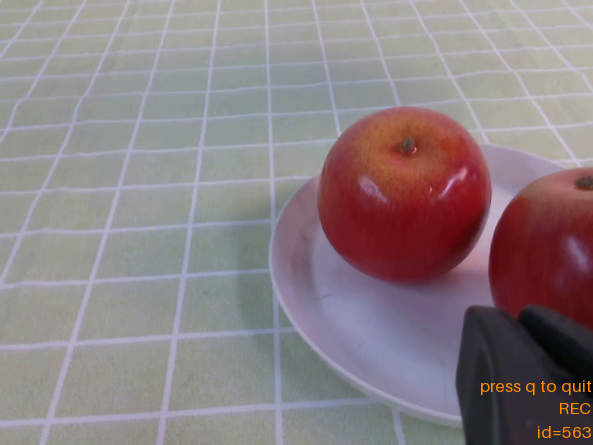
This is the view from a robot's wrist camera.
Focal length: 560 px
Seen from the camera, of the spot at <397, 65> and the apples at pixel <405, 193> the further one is the spot at <397, 65>.
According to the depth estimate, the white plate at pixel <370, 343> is 25.6 centimeters from the camera.
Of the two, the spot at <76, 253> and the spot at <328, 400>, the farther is the spot at <76, 253>.
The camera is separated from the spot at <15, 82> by 47.1 centimeters.
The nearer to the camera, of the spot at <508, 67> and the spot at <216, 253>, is the spot at <216, 253>.
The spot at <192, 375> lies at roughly 25.1 centimeters from the camera.
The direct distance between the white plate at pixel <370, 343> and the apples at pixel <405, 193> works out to 7.2 centimeters.
